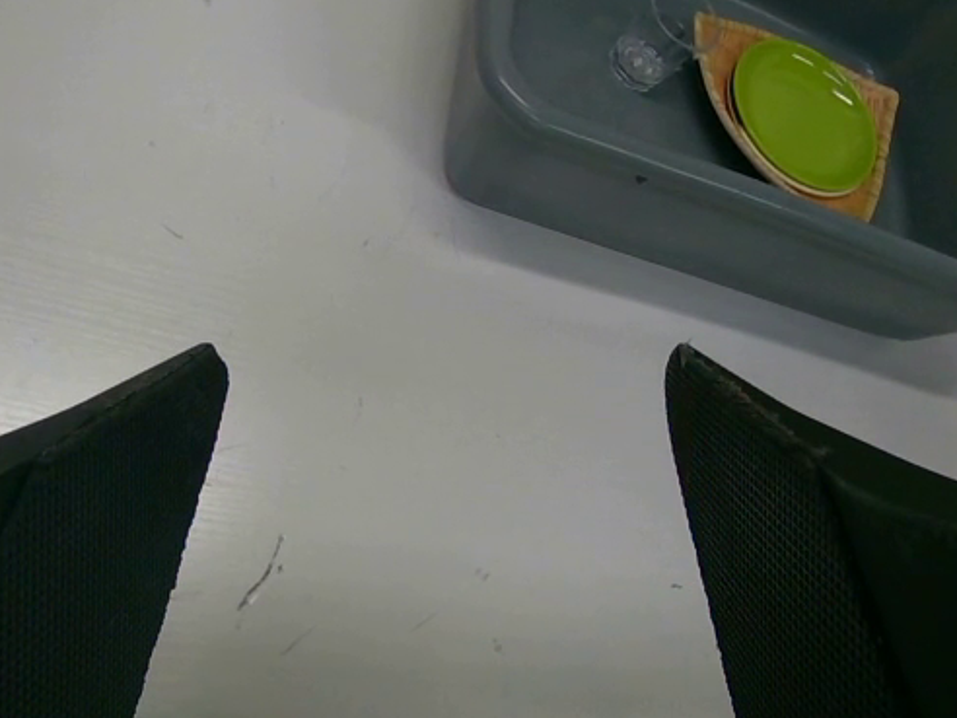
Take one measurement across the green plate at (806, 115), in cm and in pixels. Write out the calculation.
Real size ~ 14.7 cm
Opposite edges: (748, 51), (862, 182)
Size in pixels = sqrt((862 - 748)**2 + (182 - 51)**2) = 174 px
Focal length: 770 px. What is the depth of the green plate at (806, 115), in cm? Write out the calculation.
Distance = focal length * real size / size in pixels = 770 * 14.7 / 174 = 65.1 cm
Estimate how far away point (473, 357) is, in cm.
48.4
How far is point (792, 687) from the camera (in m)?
0.089
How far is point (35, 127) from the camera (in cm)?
42.6
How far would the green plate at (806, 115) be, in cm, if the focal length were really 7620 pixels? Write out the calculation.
Distance = focal length * real size / size in pixels = 7620 * 14.7 / 174 = 643.8 cm
